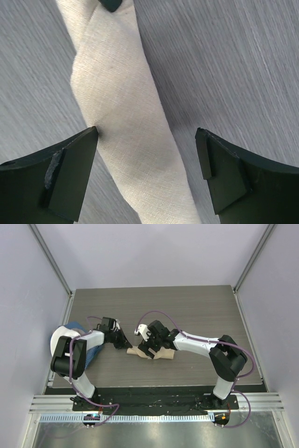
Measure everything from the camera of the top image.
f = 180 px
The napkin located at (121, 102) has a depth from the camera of 14.6 cm.
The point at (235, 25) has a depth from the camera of 17.8 cm.
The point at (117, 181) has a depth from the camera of 16.2 cm.
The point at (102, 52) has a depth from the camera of 14.1 cm.
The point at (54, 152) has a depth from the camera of 9.2 cm.
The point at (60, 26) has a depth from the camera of 17.0 cm.
